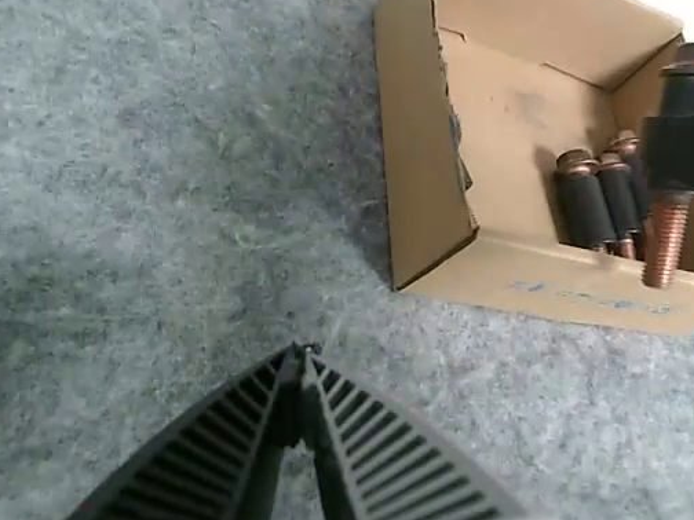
### Taking the surface at (87, 478) as the closer one, how much farther is the surface at (574, 512)? Measure in centimetres.
6.3

### So which is further, the surface at (236, 77) or the held bolt at (674, 201)?
surface at (236, 77)

### What depth would a depth sensor at the camera report for the box at (415, 146)? Measure in centimetres.
23.4

### The surface at (354, 515) vs the surface at (533, 256), which is nearer the lens?
surface at (354, 515)

### Depth estimate for the surface at (194, 352), please. Measure in centimetres.
19.2

